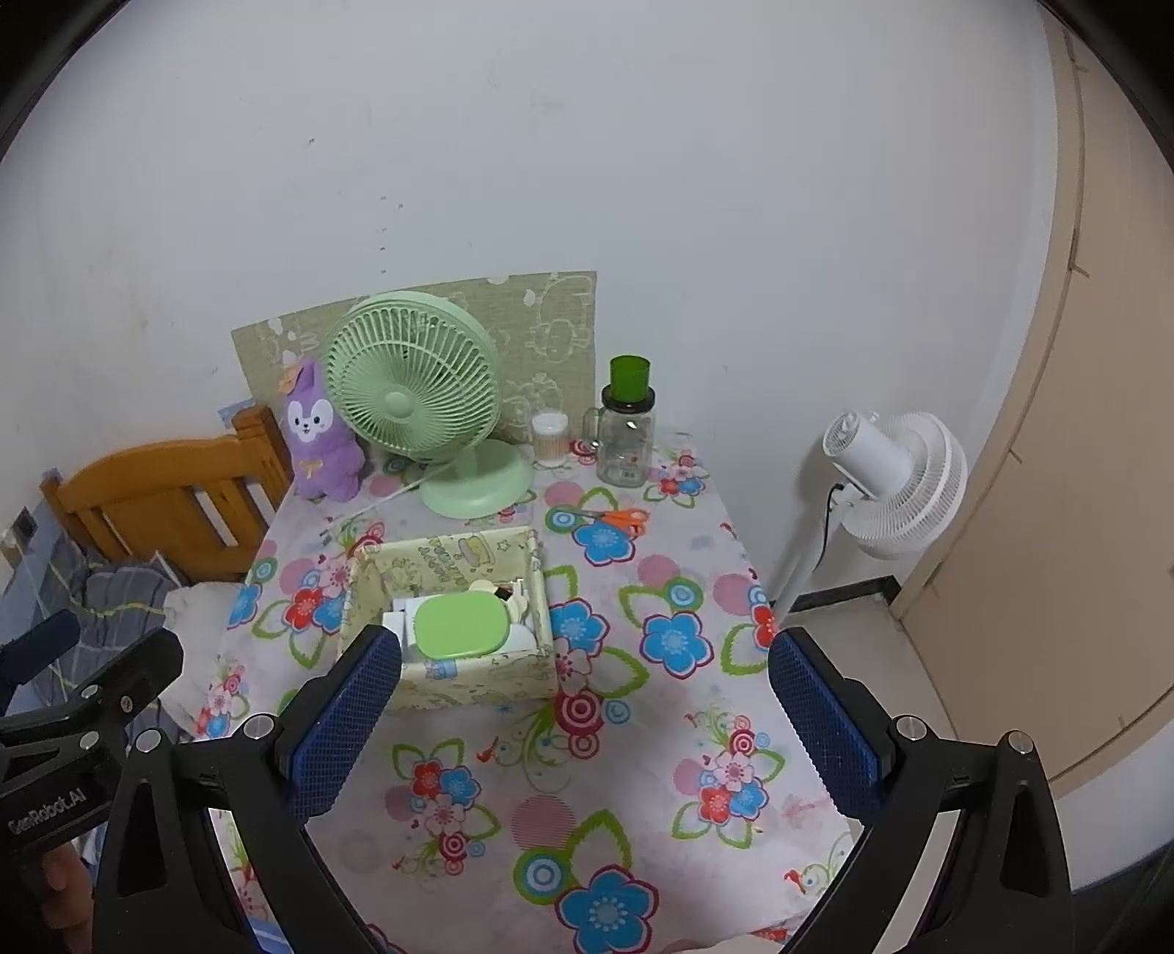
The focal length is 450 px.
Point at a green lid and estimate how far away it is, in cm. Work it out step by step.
Position in the image: (629, 369)
Endpoints: (629, 355), (629, 403)
Span in pixels = 403 - 355 = 48 px
Actual span: about 6.3 cm
Depth = focal length * actual span / span in pixels = 450 * 6.3 / 48 = 59.1 cm
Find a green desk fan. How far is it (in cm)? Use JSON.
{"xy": [409, 362], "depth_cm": 41.1}
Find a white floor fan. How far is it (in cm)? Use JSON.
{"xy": [902, 465], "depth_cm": 64.3}
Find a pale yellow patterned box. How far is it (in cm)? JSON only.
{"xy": [434, 564], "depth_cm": 47.2}
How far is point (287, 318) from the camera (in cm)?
54.5
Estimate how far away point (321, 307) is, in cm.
54.8
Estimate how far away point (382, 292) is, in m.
0.556
